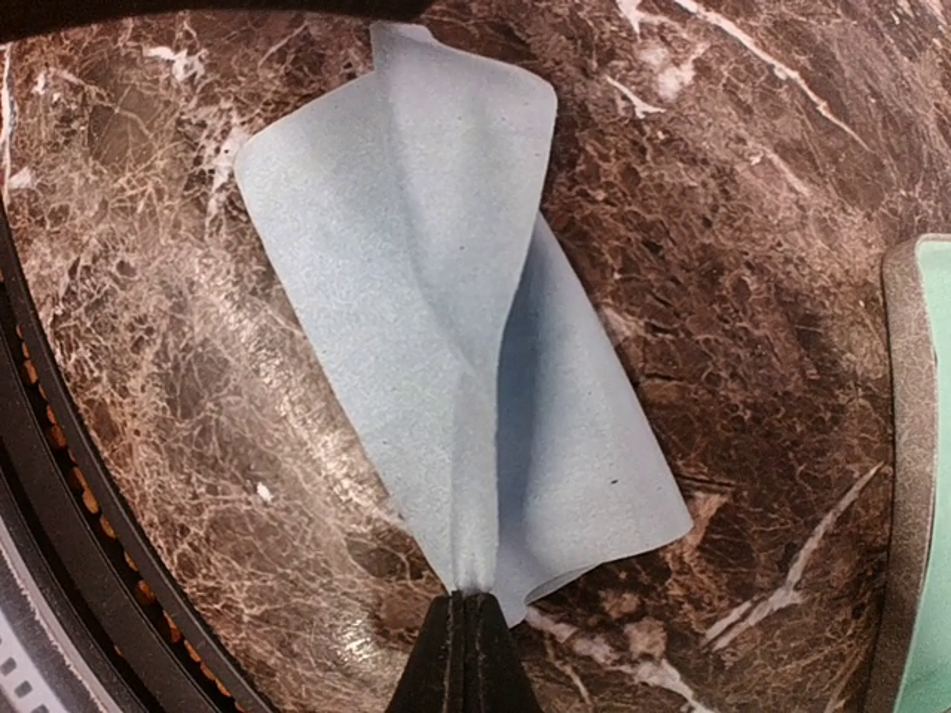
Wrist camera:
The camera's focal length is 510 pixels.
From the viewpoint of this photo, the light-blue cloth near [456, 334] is 4.5 inches away.
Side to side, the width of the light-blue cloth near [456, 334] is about 2.4 inches.
